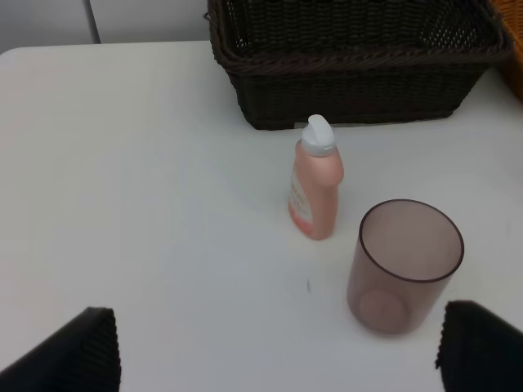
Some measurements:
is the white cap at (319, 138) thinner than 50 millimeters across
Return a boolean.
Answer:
True
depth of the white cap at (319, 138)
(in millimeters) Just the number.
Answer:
390
